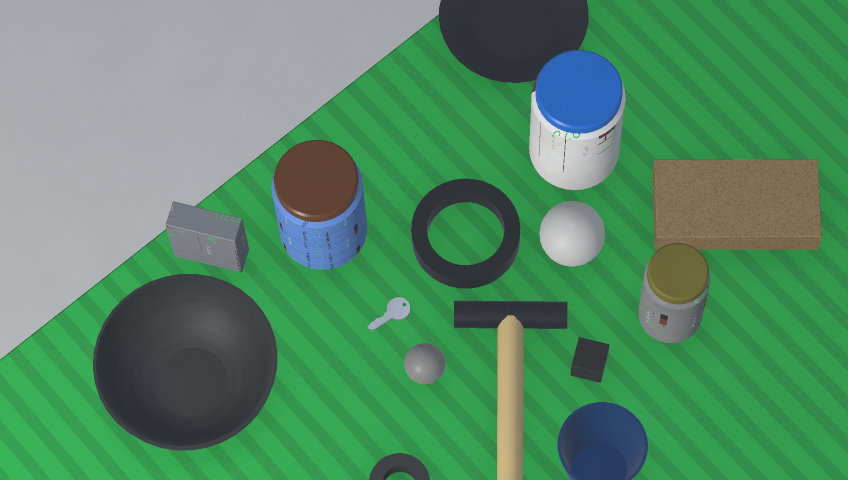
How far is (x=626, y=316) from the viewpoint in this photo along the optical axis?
262.5cm

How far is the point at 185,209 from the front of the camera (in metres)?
2.582

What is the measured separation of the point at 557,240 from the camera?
2.596m

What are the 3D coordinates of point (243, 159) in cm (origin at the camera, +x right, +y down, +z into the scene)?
(-22.9, -10.2, 341.1)

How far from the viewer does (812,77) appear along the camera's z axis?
271.4cm

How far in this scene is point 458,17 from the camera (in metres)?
2.733

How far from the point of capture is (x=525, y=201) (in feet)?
8.761

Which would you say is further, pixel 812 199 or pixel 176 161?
pixel 176 161

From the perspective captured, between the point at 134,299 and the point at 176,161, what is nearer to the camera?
the point at 134,299

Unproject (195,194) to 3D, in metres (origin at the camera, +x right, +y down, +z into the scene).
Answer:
(-0.289, -0.057, 3.395)

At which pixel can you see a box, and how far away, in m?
(207, 236), 2.576 m

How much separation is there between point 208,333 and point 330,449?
0.547 ft

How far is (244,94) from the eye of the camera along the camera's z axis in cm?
344.4

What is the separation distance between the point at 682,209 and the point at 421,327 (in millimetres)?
280

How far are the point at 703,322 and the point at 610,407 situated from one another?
0.550 ft

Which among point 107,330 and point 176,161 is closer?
point 107,330

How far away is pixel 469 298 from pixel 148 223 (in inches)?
33.35

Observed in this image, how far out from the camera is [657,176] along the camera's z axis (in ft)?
8.659
